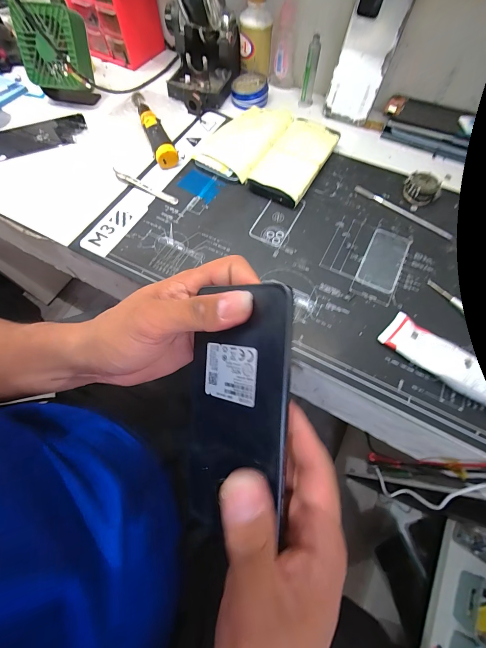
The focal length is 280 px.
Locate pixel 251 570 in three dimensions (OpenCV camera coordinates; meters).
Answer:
(0.004, 0.110, 0.125)

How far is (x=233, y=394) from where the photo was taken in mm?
176

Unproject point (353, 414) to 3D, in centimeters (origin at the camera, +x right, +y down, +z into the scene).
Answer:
(13.7, 11.3, 34.8)

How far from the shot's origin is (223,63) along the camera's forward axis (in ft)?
1.637

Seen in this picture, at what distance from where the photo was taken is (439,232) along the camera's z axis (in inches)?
14.12

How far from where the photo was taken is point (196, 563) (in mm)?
327

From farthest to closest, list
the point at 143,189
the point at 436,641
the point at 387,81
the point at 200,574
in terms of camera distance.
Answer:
the point at 436,641, the point at 387,81, the point at 143,189, the point at 200,574

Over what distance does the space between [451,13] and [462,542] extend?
2.989 feet

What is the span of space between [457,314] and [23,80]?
2.620 feet

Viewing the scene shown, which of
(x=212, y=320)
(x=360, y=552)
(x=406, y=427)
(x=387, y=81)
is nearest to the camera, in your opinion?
(x=212, y=320)

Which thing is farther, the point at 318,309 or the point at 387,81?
the point at 387,81

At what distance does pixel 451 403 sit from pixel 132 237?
0.405 metres

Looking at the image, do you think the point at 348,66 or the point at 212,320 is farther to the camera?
the point at 348,66

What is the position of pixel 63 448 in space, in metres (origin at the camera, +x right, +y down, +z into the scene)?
(-0.169, 0.117, 0.264)

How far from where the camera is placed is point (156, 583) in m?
0.255

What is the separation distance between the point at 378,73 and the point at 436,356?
1.365 ft

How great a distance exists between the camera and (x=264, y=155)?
400 millimetres

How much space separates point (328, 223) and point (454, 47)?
0.312 m

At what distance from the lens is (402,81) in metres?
0.435

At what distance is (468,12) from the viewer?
36.4 centimetres

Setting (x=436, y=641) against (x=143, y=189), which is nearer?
(x=143, y=189)

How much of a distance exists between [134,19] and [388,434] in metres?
0.756

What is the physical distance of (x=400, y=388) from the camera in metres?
0.281
